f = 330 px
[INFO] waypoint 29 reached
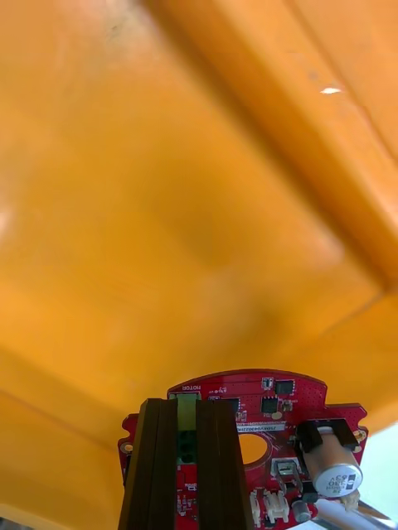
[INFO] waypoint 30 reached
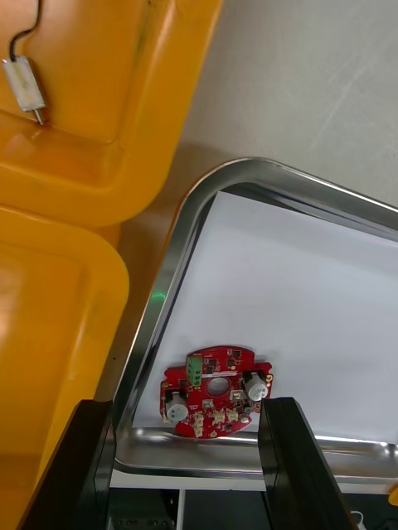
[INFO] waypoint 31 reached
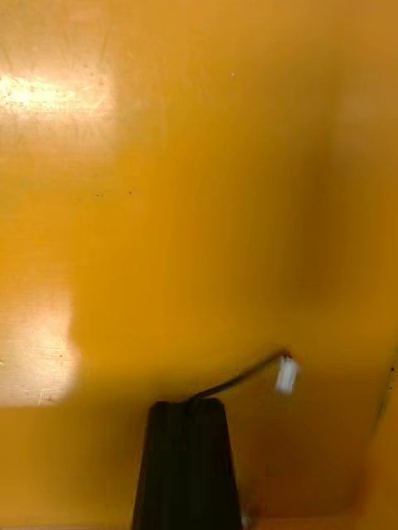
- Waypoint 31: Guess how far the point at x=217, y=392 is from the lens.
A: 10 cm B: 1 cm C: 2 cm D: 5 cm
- A
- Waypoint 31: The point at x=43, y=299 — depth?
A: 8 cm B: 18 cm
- A
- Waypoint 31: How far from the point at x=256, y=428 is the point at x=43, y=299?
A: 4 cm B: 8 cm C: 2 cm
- B
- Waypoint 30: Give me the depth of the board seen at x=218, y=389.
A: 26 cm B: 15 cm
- A
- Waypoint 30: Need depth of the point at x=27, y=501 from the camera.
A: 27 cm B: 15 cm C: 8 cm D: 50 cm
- A
